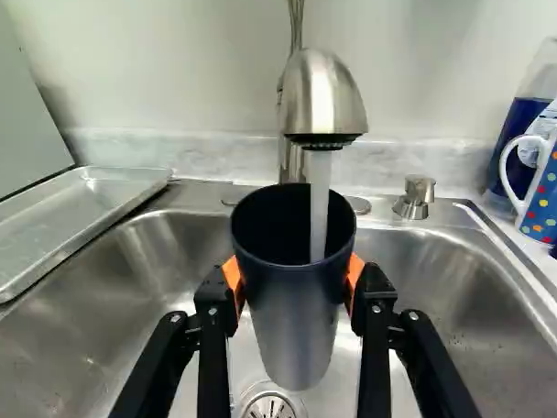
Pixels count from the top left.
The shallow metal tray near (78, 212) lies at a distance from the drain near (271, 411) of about 17.5 inches.
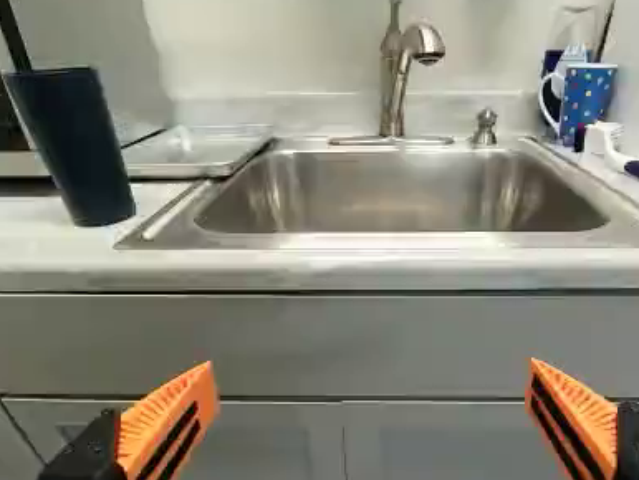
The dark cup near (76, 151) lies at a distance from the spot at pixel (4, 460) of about 18.3 inches.
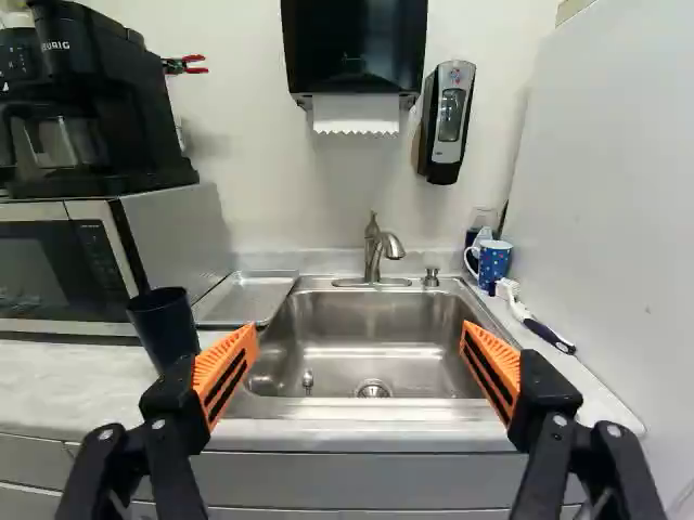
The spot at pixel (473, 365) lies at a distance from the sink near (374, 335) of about 27.7 inches.
